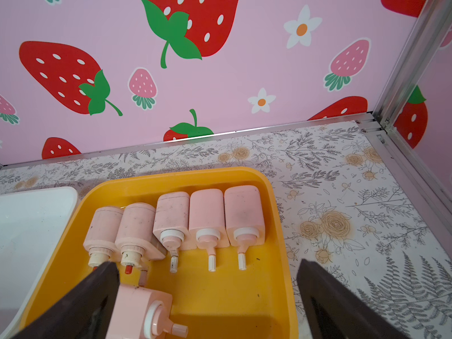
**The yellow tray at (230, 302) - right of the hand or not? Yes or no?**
yes

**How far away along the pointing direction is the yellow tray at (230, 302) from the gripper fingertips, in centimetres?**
10 cm

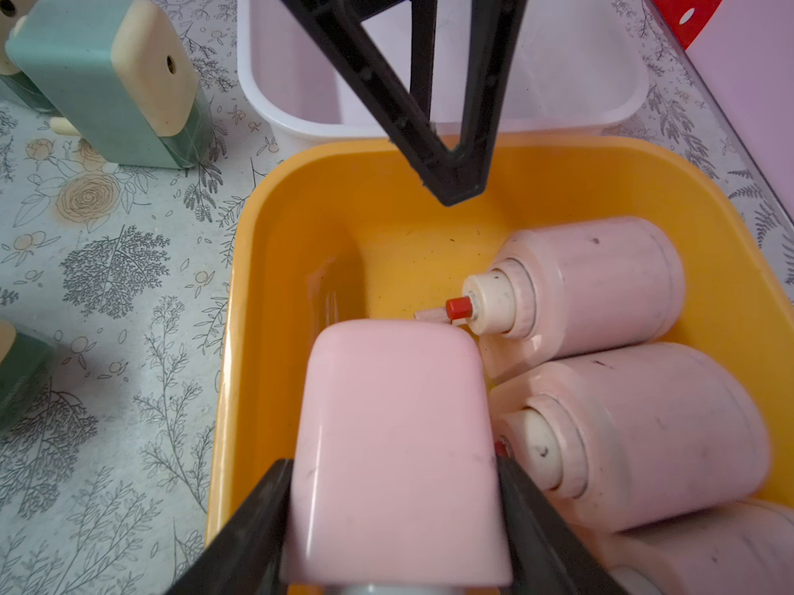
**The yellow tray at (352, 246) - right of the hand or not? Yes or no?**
no

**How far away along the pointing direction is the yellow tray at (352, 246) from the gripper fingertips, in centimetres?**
14 cm

